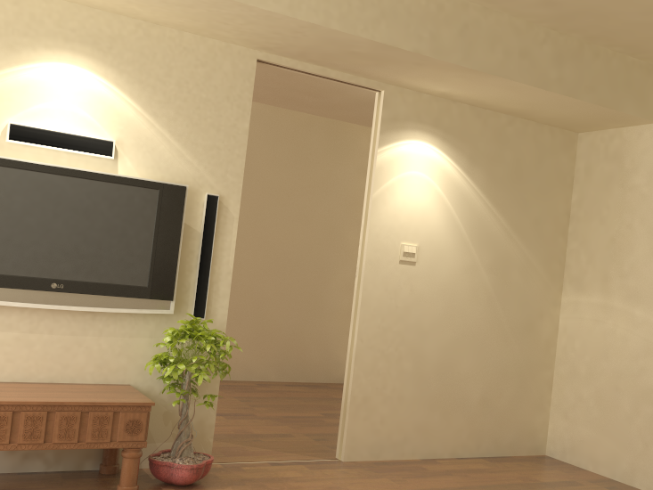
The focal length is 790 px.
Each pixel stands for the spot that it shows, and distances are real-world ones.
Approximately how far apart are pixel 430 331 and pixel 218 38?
2481 millimetres

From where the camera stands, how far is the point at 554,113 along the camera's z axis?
570cm

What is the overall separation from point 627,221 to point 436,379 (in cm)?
183

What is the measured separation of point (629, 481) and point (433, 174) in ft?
8.48

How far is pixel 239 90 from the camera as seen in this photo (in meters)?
4.94

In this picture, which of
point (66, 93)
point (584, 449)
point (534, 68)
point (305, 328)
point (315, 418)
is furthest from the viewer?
point (305, 328)

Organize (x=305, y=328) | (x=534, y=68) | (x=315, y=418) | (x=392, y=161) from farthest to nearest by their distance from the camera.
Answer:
(x=305, y=328)
(x=315, y=418)
(x=392, y=161)
(x=534, y=68)

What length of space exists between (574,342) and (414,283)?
148 cm

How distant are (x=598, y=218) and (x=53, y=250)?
12.9 ft

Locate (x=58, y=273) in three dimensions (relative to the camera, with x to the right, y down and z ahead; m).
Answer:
(-1.45, 0.16, 4.37)

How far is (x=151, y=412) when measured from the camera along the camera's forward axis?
4.74 metres

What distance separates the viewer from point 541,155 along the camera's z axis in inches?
240

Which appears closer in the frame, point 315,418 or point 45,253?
point 45,253

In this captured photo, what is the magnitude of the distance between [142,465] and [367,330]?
1684 millimetres

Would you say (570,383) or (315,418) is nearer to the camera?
(570,383)

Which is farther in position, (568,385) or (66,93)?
(568,385)

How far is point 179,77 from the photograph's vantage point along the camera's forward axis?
4.76 meters

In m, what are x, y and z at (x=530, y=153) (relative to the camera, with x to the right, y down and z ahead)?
(1.58, -0.71, 6.05)

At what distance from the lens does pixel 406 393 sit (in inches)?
220

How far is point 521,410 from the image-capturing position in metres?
6.08

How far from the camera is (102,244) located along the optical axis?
4.47m

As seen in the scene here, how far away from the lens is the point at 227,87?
490 centimetres

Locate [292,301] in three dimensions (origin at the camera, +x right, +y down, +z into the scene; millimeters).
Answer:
(-370, 624, 8736)
